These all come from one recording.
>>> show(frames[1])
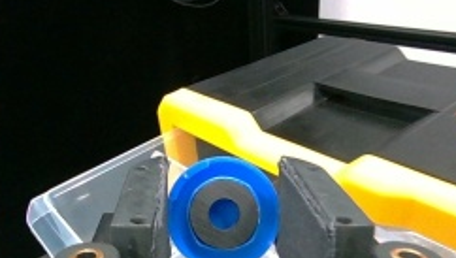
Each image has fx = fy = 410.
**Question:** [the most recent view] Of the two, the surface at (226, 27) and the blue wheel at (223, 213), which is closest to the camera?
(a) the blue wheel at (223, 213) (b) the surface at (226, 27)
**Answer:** a

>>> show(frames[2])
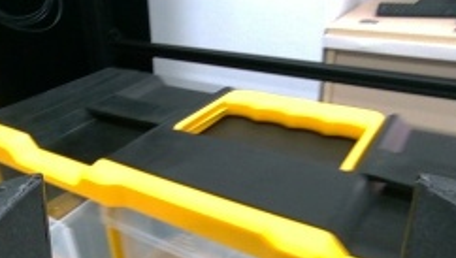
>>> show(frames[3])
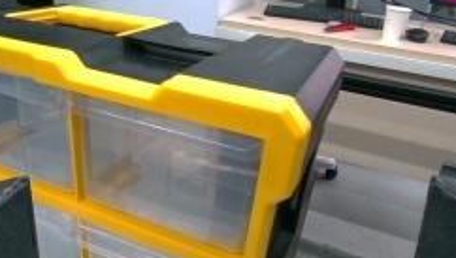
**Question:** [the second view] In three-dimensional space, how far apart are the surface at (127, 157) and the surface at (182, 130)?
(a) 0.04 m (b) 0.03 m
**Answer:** a

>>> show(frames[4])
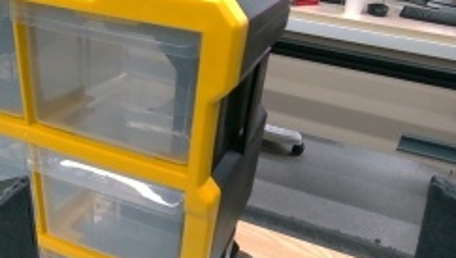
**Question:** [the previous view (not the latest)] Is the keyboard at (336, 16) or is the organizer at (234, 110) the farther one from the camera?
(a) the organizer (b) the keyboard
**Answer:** b

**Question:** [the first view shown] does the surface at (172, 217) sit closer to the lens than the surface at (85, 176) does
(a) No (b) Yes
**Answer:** b

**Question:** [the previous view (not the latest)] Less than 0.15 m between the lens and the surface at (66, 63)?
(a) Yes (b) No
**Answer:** b

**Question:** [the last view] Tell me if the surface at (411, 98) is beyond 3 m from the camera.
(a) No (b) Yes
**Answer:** a

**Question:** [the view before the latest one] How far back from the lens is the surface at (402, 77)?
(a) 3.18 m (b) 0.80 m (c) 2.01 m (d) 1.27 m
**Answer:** d

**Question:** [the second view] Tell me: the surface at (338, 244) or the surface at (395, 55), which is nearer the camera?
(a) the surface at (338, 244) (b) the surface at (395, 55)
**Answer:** a

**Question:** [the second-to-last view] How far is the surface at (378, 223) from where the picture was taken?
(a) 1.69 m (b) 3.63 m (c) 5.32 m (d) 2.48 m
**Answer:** a

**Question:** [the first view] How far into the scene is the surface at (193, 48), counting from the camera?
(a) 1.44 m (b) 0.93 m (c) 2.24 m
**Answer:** a

